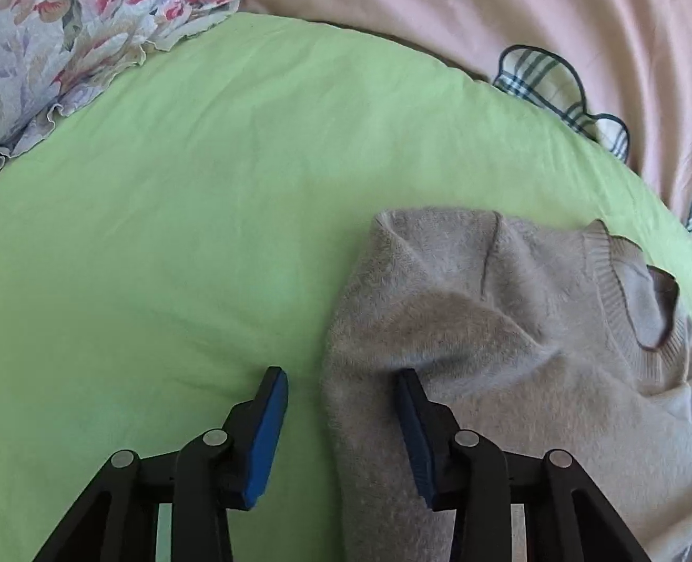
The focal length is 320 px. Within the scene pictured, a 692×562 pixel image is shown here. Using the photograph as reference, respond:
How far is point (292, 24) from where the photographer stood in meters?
0.218

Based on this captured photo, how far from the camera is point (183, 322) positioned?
0.358 feet

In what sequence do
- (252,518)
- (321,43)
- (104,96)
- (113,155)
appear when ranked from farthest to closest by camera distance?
(321,43) > (104,96) > (113,155) > (252,518)

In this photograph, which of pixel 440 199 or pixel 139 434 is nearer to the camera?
pixel 139 434

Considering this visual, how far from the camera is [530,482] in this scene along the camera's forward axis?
5.9cm

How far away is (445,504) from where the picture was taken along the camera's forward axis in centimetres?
6.0

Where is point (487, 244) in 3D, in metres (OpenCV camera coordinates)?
(0.063, -0.016, 0.134)

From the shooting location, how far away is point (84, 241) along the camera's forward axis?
0.370ft

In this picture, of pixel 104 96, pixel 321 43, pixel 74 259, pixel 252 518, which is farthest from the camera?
pixel 321 43

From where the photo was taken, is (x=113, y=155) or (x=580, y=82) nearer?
(x=113, y=155)

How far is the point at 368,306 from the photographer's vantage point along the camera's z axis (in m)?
0.115

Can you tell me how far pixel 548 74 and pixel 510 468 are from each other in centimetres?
33.5

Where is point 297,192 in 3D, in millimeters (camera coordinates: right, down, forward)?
(-22, -40, 143)

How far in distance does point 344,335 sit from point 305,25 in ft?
0.886

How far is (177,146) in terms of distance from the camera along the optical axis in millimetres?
145

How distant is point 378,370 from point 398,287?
0.031 m

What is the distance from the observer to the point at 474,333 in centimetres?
10.8

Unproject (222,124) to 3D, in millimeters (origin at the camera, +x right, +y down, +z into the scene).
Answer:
(-68, -87, 156)

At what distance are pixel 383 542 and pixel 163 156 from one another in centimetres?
19.4

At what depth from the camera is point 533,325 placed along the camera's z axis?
5.02 inches

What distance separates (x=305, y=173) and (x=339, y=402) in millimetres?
105
